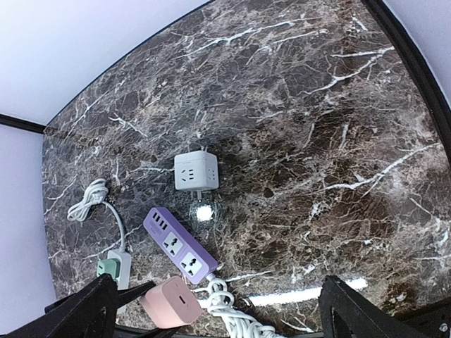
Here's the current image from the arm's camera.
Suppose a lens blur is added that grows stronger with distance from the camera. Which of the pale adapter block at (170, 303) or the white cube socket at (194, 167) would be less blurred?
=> the pale adapter block
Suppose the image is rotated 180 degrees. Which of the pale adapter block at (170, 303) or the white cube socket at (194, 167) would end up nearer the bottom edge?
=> the white cube socket
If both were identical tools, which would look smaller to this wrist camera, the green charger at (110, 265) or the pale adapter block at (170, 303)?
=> the green charger
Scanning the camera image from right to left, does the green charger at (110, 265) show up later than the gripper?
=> yes
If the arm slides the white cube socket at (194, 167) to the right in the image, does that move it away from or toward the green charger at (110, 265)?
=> away from
